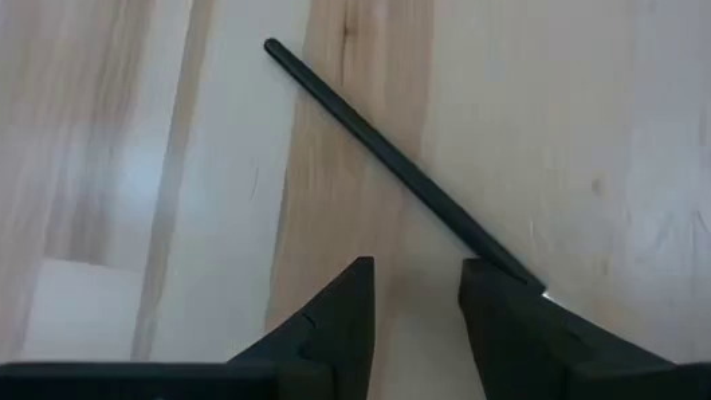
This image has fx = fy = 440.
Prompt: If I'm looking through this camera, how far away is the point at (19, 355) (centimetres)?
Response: Roughly 15.1 centimetres

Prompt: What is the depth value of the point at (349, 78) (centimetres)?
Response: Roughly 12.6 centimetres

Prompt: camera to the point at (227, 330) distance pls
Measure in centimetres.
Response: Roughly 12.7 centimetres

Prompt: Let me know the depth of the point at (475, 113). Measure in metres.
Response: Roughly 0.113 metres

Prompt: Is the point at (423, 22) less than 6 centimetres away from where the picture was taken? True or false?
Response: False

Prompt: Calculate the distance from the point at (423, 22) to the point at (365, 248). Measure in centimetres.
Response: Roughly 6.5 centimetres

